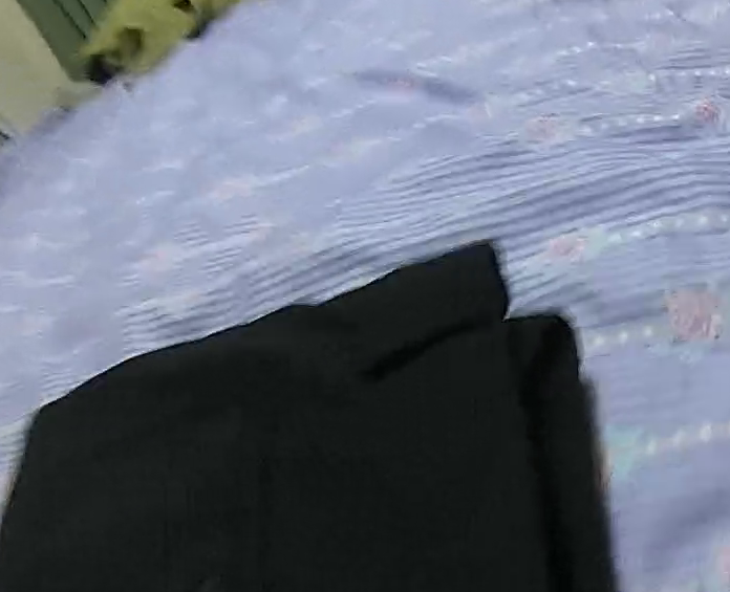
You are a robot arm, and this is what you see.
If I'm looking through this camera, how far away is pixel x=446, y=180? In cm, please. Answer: That's 33.7 centimeters.
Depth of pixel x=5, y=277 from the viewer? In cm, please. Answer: 63.4 centimeters from the camera.
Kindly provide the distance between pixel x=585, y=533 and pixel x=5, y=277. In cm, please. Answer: 66.0 centimeters or so.
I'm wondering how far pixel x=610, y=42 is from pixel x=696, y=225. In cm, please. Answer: My estimate is 20.0 centimeters.
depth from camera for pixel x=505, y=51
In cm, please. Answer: 42.0 centimeters.
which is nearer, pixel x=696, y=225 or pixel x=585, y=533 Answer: Should be pixel x=585, y=533.
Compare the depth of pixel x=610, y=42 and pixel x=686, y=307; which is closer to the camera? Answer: Pixel x=686, y=307 is nearer the lens.
